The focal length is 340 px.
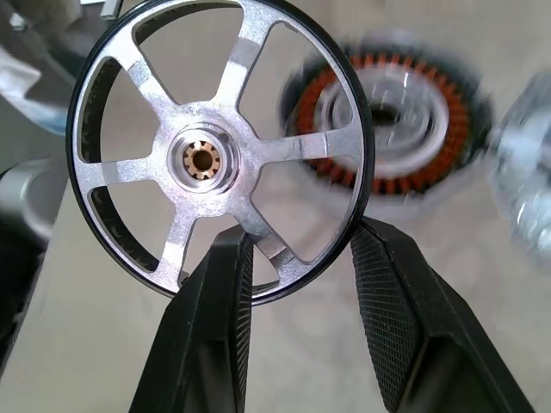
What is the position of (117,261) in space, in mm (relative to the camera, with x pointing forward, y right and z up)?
(95, -44, -16)

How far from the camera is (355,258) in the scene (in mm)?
91

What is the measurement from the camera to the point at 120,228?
3.95 inches

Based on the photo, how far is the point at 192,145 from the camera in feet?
0.298

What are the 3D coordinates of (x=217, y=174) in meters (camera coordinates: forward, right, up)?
(0.091, -0.015, 0.008)

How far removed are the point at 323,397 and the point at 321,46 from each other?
13.1cm

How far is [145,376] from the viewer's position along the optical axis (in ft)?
0.181

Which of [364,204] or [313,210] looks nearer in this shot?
[364,204]

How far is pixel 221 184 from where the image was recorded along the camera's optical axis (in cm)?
9.1

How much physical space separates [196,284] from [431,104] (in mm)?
152

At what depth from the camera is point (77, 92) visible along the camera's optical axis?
0.298 feet

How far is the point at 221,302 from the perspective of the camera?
64 millimetres

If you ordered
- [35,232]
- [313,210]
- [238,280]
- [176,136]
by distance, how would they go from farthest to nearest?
[35,232] > [313,210] > [176,136] > [238,280]

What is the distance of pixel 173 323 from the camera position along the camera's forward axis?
0.204ft

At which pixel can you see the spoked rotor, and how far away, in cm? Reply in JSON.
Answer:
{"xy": [219, 146], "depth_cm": 9.0}

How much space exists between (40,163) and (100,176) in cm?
31.9

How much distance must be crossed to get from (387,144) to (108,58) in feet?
0.417

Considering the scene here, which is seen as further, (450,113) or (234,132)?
(450,113)
